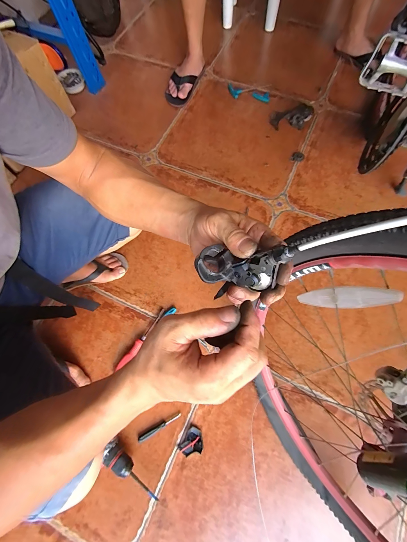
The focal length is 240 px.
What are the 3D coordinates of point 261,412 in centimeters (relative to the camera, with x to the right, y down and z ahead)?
(14.2, 34.6, 57.8)

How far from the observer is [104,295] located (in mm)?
694

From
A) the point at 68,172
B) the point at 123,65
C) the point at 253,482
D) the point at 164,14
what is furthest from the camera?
the point at 164,14

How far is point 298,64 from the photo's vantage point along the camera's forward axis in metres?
0.995

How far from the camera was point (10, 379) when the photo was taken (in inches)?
12.93

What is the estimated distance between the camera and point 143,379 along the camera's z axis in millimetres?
193

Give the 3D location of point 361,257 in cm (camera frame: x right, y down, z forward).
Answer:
(17.2, -1.5, 25.7)

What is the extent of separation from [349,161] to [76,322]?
1.000m

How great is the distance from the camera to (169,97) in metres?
0.918

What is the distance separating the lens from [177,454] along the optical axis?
1.821 ft

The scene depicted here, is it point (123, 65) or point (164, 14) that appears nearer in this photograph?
point (123, 65)

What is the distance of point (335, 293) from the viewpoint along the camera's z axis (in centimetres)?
30.8

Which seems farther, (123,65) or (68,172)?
(123,65)

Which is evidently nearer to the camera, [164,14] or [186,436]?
[186,436]

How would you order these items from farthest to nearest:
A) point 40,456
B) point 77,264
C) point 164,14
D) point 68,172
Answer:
point 164,14 → point 77,264 → point 68,172 → point 40,456

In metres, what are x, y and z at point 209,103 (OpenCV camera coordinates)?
(0.025, -0.661, 0.930)

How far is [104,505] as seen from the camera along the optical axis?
1.712ft

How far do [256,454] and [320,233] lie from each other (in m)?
0.538

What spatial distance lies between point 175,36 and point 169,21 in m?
0.123

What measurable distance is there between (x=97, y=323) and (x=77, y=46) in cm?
95.3

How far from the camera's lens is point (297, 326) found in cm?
63.9

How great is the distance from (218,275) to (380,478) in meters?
0.285

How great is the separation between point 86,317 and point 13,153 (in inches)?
20.06
